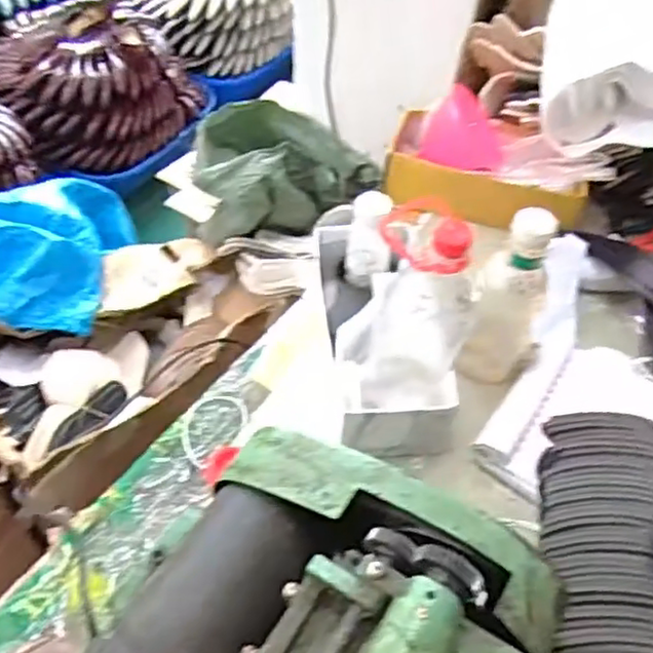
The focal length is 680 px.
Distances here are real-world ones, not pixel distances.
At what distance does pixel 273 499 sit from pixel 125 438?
52.8 centimetres

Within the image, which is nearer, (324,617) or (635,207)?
(324,617)

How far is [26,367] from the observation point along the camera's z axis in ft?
3.845

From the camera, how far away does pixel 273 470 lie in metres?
0.489

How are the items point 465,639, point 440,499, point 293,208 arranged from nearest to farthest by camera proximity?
point 465,639
point 440,499
point 293,208

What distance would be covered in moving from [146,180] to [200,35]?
0.552 meters

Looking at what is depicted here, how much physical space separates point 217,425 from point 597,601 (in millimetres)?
420

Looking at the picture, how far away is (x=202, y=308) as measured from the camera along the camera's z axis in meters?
1.387

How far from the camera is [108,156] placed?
1794mm

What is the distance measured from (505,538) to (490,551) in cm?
1.3

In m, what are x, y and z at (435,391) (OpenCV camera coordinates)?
(0.112, 0.067, 0.701)

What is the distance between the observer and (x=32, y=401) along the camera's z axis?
3.693ft

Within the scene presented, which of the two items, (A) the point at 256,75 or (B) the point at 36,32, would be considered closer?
(B) the point at 36,32

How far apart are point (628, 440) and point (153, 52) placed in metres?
1.636

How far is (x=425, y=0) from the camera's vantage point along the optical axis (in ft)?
3.371

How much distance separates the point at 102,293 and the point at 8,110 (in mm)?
664

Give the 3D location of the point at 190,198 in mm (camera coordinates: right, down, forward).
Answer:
(-291, -273, 1461)

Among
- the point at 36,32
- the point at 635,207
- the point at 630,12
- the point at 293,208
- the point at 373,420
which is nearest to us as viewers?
the point at 373,420

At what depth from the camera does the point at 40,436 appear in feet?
3.543

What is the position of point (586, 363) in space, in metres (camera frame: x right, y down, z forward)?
(0.312, 0.045, 0.820)

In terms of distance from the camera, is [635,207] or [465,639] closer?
[465,639]

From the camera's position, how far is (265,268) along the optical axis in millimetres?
1257

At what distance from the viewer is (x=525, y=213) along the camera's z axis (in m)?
0.668
